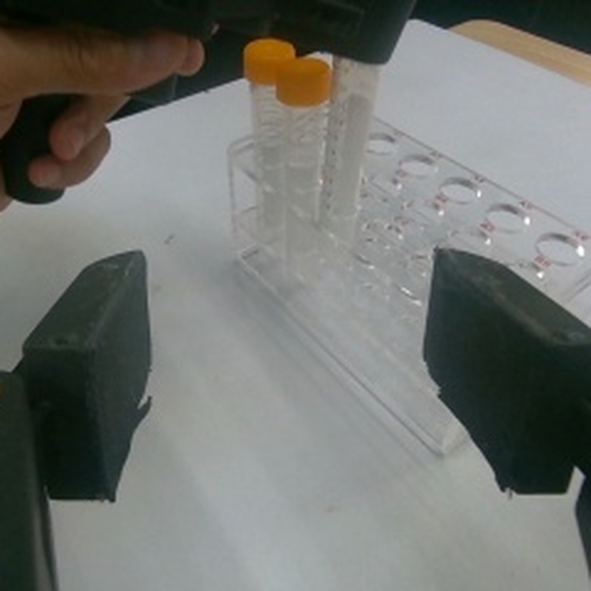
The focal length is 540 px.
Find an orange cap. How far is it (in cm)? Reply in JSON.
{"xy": [304, 75], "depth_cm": 19.9}
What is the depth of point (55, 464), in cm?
7.8
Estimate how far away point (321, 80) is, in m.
0.198
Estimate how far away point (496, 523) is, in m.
0.201
